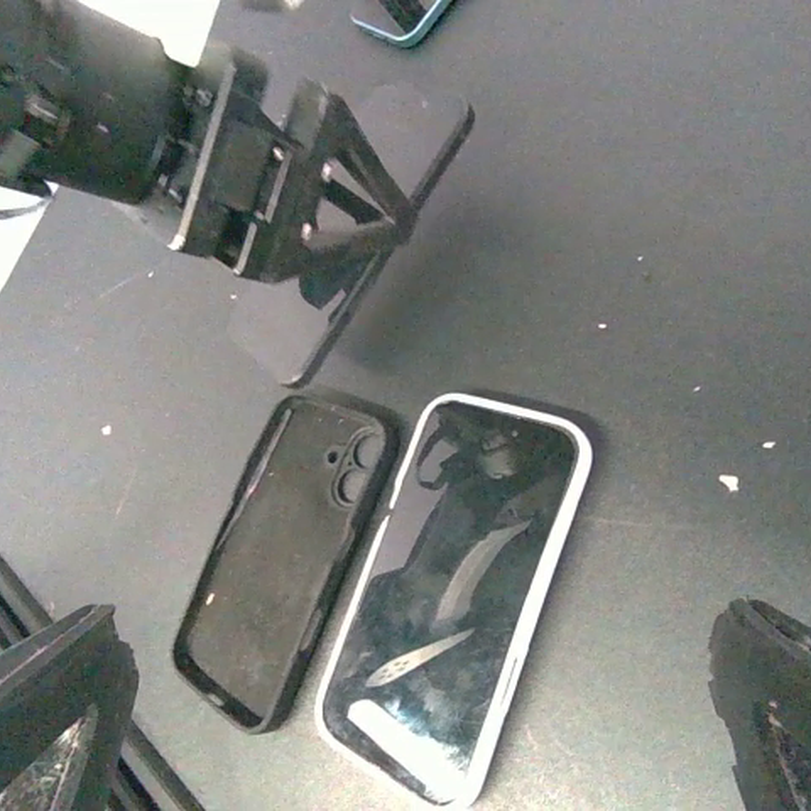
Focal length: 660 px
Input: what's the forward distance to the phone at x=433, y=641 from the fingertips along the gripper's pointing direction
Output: Approximately 12.4 centimetres.
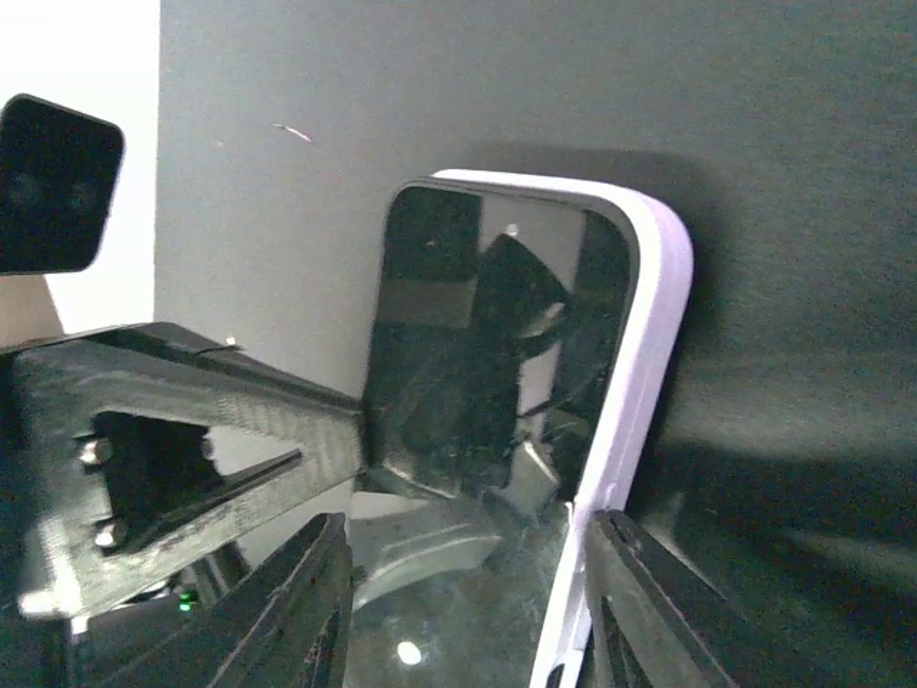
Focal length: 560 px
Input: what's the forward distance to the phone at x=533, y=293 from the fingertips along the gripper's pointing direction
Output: Approximately 2.4 centimetres.
